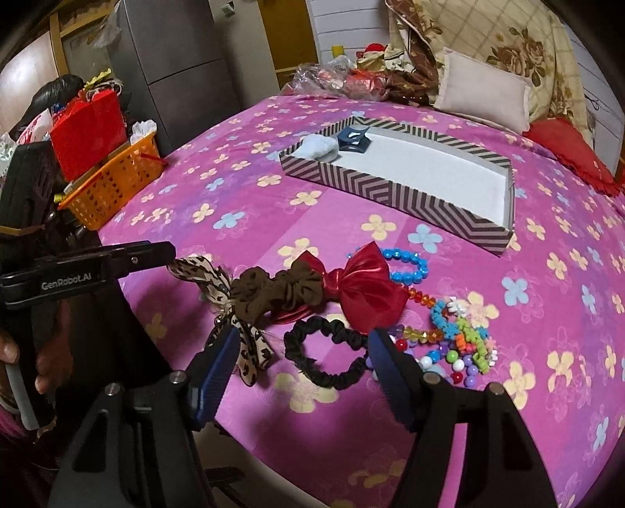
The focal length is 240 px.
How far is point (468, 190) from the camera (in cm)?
26.3
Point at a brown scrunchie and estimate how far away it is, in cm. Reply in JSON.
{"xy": [257, 295], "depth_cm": 17.9}
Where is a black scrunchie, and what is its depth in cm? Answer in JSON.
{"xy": [293, 339], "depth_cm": 17.0}
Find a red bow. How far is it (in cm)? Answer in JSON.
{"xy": [372, 300], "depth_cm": 17.1}
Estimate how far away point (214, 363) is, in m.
0.08
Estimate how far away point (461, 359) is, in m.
0.14
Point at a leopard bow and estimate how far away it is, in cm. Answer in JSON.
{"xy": [194, 269], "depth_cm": 20.2}
